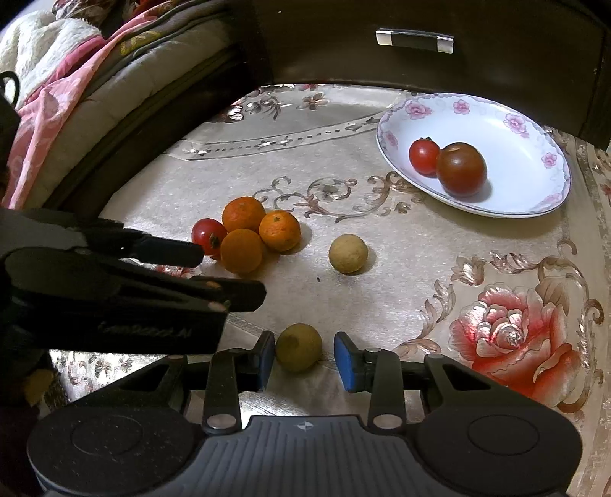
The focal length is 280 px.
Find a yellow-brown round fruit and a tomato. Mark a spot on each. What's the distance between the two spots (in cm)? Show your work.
Yellow-brown round fruit: at (300, 342), depth ≈ 13.8 cm
Tomato: at (423, 150), depth ≈ 19.9 cm
Gap in the image plane ≈ 16.3 cm
Depth gap = 19.9 − 13.8 = 6.1 cm
Distance = √(gap in the image plane² + depth gap²) = √(16.3² + 6.1²) = 17.4 cm
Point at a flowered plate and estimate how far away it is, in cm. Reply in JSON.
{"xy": [529, 175], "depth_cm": 18.4}
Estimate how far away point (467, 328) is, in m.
0.151
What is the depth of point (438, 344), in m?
0.152
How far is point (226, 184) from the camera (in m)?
0.271
